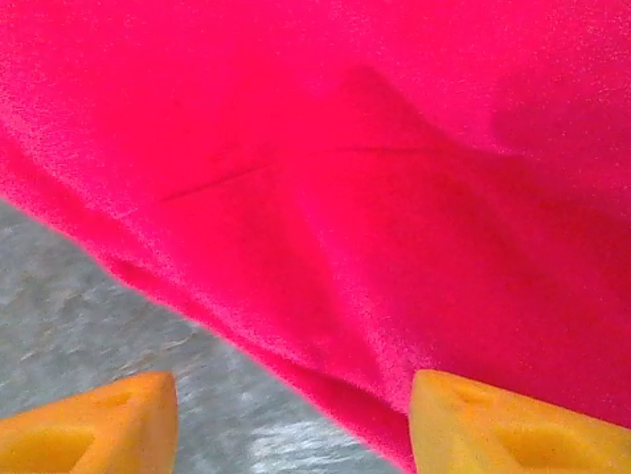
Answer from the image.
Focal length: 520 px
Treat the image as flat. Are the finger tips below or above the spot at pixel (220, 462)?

In the image, the finger tips are above the spot at pixel (220, 462).

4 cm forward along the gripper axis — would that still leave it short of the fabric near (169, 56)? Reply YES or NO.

YES.

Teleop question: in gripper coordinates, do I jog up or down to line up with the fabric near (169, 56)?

To aim directly at the fabric near (169, 56), the end effector must shift, in its own frame, up.

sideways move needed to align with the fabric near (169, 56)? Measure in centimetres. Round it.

Roughly 3 cm to the left for the fabric near (169, 56).

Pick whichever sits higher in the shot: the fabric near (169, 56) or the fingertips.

In the shot, the fabric near (169, 56) appears higher than the fingertips.

